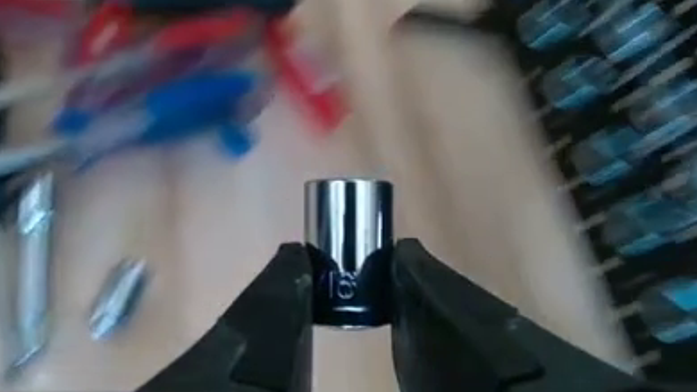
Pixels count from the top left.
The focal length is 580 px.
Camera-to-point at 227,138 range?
11.3 inches

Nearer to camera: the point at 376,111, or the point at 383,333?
the point at 383,333

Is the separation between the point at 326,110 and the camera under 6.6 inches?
nope

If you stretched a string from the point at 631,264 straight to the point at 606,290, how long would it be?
0.9 inches

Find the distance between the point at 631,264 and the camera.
12.6 inches

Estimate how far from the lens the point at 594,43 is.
13.1 inches

